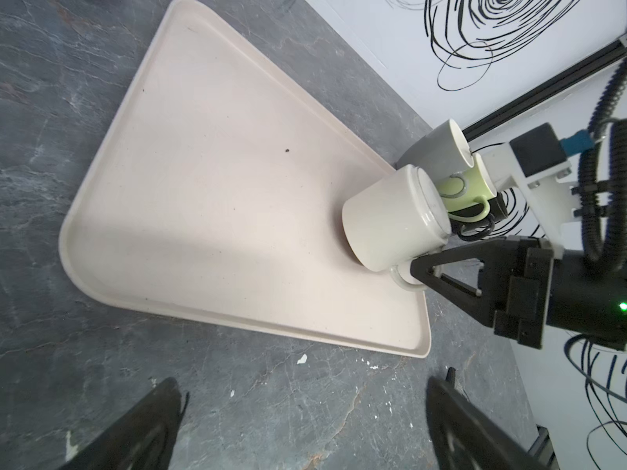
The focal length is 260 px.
Input: Which lies at the greater depth: the mug near (390, 220) or the spot at (117, 427)? Not visible? Then just say "can't see it".
Output: mug near (390, 220)
Input: What is the distance between the camera and the spot at (475, 394) in centimeters?
Output: 41.8
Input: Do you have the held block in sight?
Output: no
Input: How much distance separates the camera from the spot at (154, 103) in centimeters?
Output: 19.7
